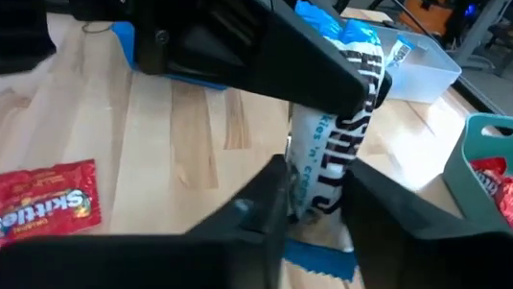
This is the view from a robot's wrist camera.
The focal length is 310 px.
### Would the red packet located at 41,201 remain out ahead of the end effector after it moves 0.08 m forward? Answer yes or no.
yes

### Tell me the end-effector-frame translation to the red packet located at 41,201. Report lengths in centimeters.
left 20.2 cm; down 8.7 cm; forward 10.3 cm

